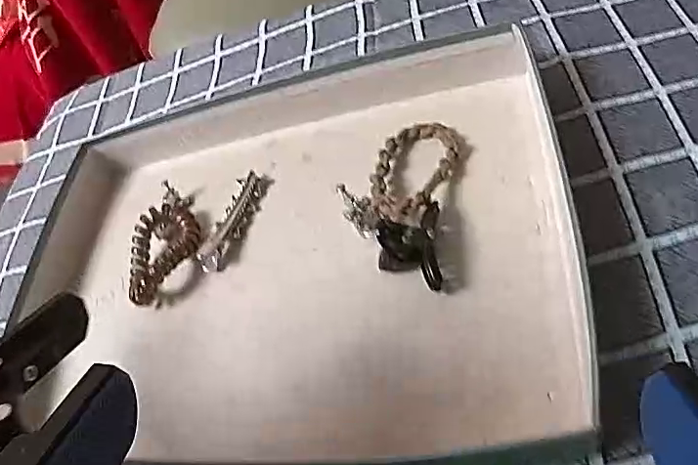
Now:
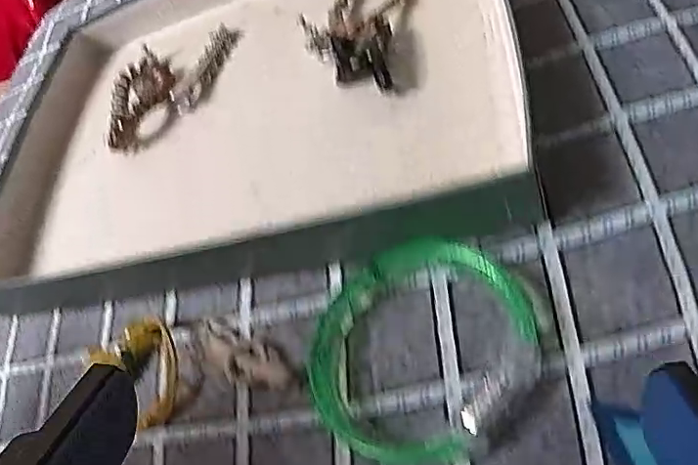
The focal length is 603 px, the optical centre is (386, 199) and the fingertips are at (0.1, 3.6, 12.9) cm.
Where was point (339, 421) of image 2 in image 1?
out of view
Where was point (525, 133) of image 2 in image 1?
[588, 374]
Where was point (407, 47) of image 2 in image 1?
[455, 230]
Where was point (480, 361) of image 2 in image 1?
out of view
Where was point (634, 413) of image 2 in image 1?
out of view
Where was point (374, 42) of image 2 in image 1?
[423, 227]
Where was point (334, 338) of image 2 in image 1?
out of view
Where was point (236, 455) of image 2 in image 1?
out of view
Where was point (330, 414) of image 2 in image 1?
out of view
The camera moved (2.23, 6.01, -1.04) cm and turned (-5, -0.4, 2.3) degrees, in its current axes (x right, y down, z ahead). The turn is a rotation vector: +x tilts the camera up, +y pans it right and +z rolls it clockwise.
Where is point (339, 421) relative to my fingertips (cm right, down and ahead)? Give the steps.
Same point in image 1: out of view, so can't triangulate
Depth ≈ 18.1 cm
Right of the camera ≈ -1.5 cm
Down from the camera ≈ 7.0 cm
From the fingertips = (right, down, depth) - fingertips = (-1.5, 7.0, 18.1) - (0.1, 3.6, 12.9) = (-1.6, 3.4, 5.2) cm
Would closing now pinch that exact spot? no
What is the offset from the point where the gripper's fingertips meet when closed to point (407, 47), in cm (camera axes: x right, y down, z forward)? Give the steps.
Same point in image 1: (455, 230)
Lens distortion: small
With the camera's turn undone = (455, 230) rotated by (5, 0.4, -2.3) degrees = (459, 174)
Shift in y = 174 - 47 = 127 px
Pixels from centre = 174 - 199 = -25 px
Depth = (focal length × move down - pixels from centre × move ahead) / shift = (603 × 6.01 - (-25) × (-1.04)) / 127 = (3624.03 - 26) / 127 = 3598.03 / 127 = 28.3 cm
Right of the camera ≈ 1.0 cm
Down from the camera ≈ -7.3 cm
From the fingertips = (right, down, depth) - fingertips = (1.0, -7.3, 28.3) - (0.1, 3.6, 12.9) = (0.9, -10.9, 15.4) cm
Would closing now pinch that exact spot? no
